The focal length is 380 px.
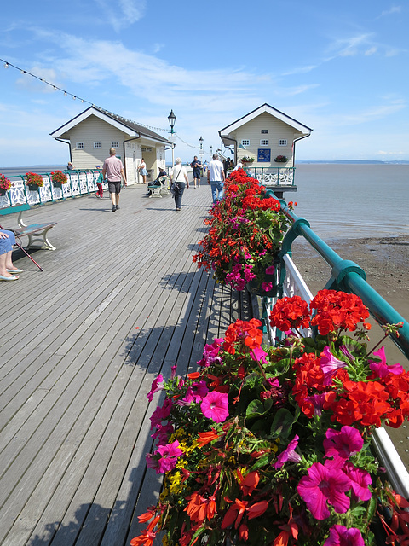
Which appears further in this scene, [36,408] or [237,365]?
[36,408]

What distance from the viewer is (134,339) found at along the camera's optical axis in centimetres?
390

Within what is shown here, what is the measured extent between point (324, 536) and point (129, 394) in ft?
7.44

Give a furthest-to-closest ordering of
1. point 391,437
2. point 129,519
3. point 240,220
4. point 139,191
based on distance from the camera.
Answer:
point 139,191
point 391,437
point 240,220
point 129,519

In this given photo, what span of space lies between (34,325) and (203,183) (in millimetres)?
25043

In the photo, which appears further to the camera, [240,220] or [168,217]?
[168,217]

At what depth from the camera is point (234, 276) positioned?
12.0ft

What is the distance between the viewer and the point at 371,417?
912 millimetres

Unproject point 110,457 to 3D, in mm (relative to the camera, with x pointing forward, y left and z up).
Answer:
(2385, 591, -1158)

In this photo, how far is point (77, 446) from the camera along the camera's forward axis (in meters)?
2.47

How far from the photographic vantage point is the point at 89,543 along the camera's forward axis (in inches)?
74.3

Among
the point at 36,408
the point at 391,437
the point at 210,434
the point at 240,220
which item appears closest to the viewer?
the point at 210,434

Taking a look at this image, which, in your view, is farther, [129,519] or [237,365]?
[129,519]

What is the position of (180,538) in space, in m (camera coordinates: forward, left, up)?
(1.17, 0.07, -0.81)

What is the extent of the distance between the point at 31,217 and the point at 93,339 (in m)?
8.96

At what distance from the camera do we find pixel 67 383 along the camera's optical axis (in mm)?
3146

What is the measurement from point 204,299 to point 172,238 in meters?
4.11

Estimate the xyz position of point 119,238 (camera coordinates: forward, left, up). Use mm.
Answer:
(8828, 1970, 802)

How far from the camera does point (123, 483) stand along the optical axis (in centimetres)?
220

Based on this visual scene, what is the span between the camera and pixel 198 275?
5996 mm

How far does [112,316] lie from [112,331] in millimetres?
414

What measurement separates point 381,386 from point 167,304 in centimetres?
402

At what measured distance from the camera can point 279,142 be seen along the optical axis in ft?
82.2
